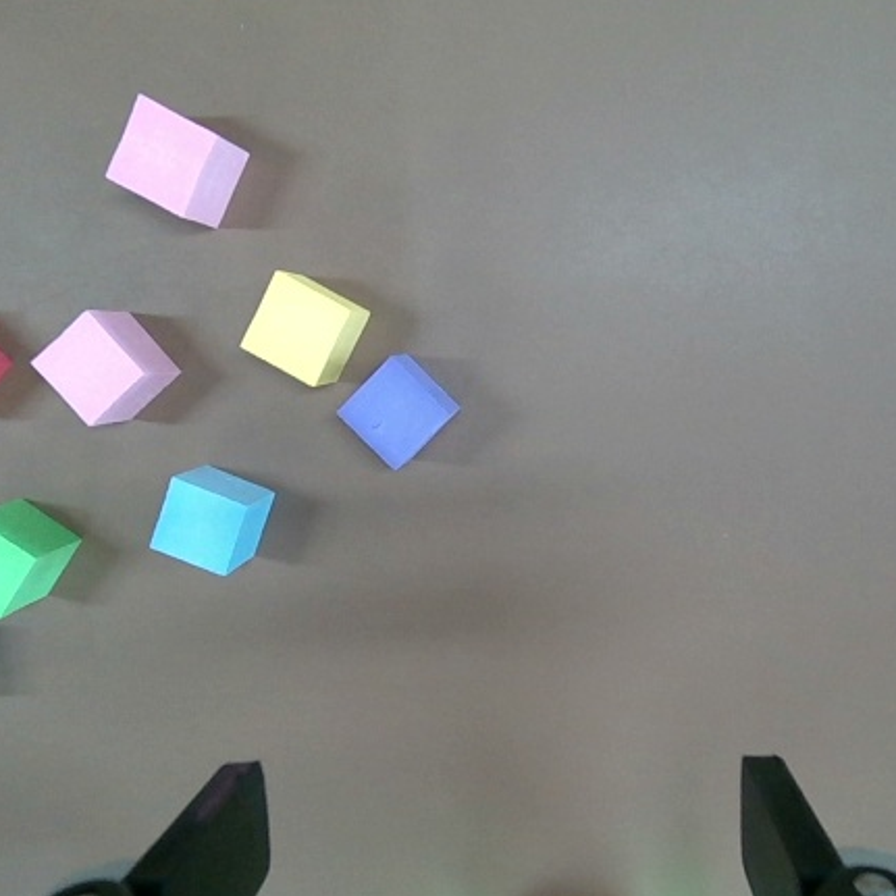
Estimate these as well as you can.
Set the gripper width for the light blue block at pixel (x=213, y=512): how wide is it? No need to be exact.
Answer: 75 mm
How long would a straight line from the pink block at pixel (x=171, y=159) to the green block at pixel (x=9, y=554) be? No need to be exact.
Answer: 320 mm
